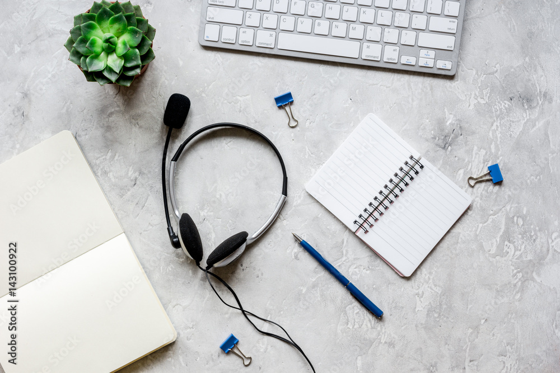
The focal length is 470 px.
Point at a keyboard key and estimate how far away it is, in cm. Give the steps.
Pixel: (318, 45)
Opposite edges: (278, 40), (359, 50)
Size in pixels = sqrt((359 - 278)^2 + (50 - 40)^2) = 82 px
Physical size ≈ 9.2 cm
Distance = focal length * physical size / size in pixels = 470 * 9.2 / 82 = 52.7 cm
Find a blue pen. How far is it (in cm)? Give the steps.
Pixel: (341, 279)
Opposite edges: (292, 233), (380, 316)
Size in pixels = sqrt((380 - 292)^2 + (316 - 233)^2) = 121 px
Physical size ≈ 13.6 cm
Distance = focal length * physical size / size in pixels = 470 * 13.6 / 121 = 52.8 cm
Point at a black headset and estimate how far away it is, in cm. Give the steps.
Pixel: (185, 219)
Opposite edges: (178, 93), (225, 264)
Size in pixels = sqrt((225 - 178)^2 + (264 - 93)^2) = 177 px
Physical size ≈ 18.8 cm
Distance = focal length * physical size / size in pixels = 470 * 18.8 / 177 = 49.9 cm
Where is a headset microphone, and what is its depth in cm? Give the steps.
Pixel: (172, 121)
Opposite edges: (171, 244), (176, 93)
Size in pixels = sqrt((176 - 171)^2 + (244 - 93)^2) = 151 px
Physical size ≈ 16.6 cm
Distance = focal length * physical size / size in pixels = 470 * 16.6 / 151 = 51.7 cm
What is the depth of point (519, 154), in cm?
54.5
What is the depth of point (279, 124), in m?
0.538
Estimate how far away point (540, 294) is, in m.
0.543
